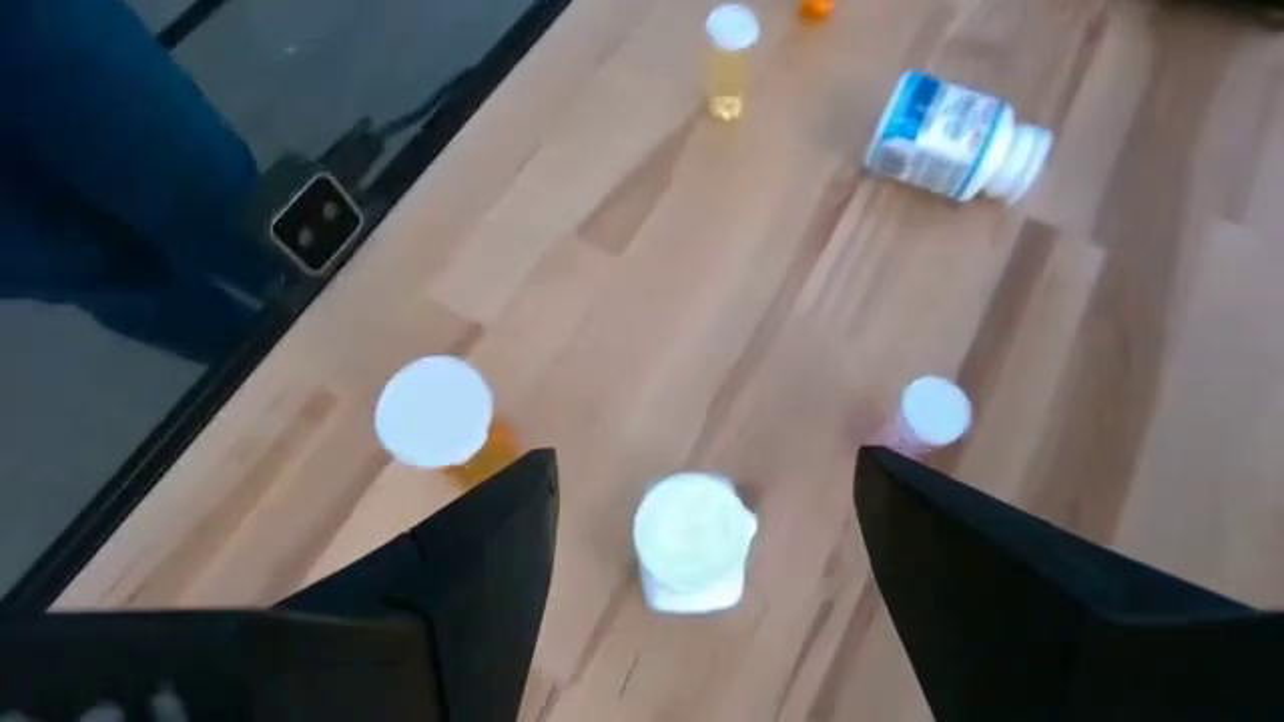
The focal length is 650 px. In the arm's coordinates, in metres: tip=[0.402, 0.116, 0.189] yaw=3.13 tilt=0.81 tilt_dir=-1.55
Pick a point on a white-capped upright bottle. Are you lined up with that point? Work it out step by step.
White-capped upright bottle: pixel (695, 540)
Going straight down, the gripper lands at: (700, 566)
Error right in the picture ≈ -0.002 m
Error up in the picture ≈ 0.008 m
Picture right, in the arm's axes = (cos(yaw), sin(yaw)) = (cos(3.13), sin(3.13)) = (-1.000, 0.012)
Picture up, in the arm's axes = (-sin(yaw), cos(yaw)) = (-0.012, -1.000)
Move = error right · picture right + error up · picture up = -0.002 · (-1.000, 0.012) + 0.008 · (-0.012, -1.000) = (0.002, -0.008) m
New position = tip + move = (0.402, 0.116) + (0.002, -0.008) = (0.404, 0.108) m
Distance to move = √(0.002² + (-0.008)²) = 0.008 m
Lined up (within 0.02 m)? 0.008 < 0.02, so yes
